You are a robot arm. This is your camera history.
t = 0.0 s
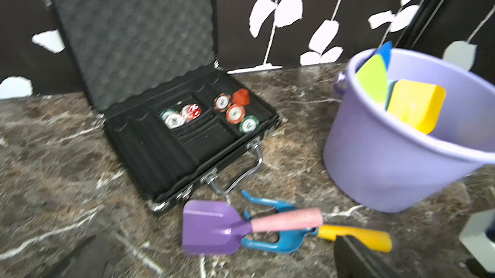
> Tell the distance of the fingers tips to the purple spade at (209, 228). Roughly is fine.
264 mm
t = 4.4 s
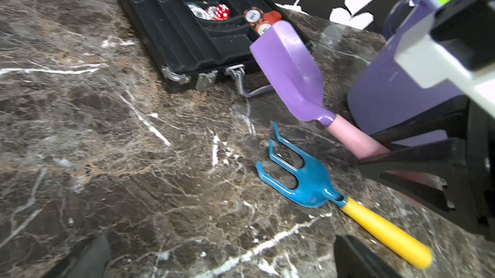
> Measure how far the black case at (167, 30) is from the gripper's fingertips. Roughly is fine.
302 mm
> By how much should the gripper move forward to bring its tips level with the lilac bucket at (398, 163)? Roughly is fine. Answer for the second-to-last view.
174 mm
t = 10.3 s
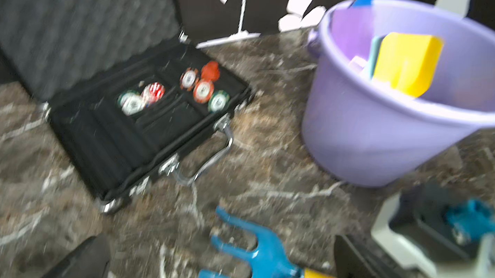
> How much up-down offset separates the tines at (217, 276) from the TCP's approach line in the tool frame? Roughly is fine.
Down by 187 mm
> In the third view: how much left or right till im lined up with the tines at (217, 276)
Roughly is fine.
Left by 3 mm
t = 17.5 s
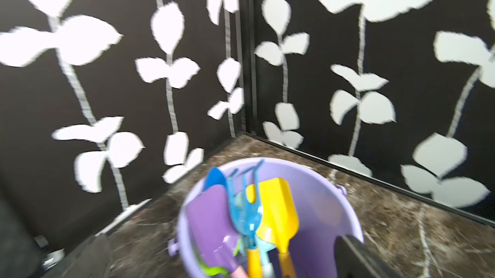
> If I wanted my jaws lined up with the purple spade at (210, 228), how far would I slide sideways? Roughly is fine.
Left by 13 mm
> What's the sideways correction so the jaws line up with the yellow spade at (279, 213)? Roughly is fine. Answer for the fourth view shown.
Right by 91 mm
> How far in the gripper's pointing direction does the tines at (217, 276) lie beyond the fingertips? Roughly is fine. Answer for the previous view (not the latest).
96 mm
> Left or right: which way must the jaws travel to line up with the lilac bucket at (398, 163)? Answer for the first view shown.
Right
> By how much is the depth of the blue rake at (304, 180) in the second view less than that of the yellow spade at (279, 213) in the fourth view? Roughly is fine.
80 mm
